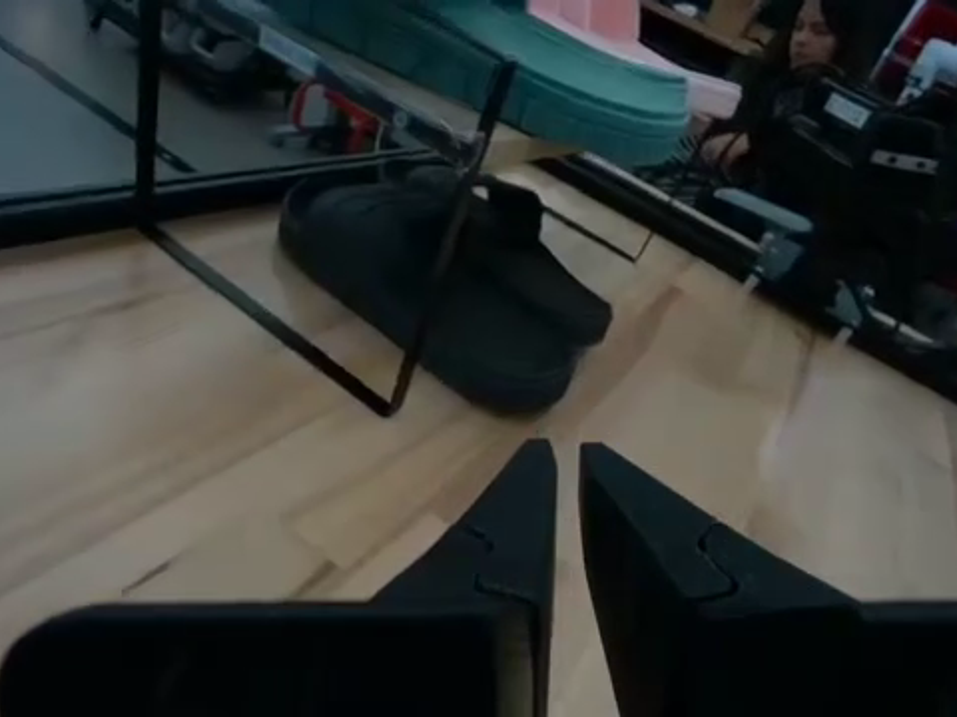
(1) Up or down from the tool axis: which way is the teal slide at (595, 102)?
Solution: Up.
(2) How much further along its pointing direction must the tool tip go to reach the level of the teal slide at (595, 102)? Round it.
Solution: Roughly 20 centimetres.
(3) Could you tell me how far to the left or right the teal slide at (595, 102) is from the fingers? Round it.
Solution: Right: 3 centimetres.
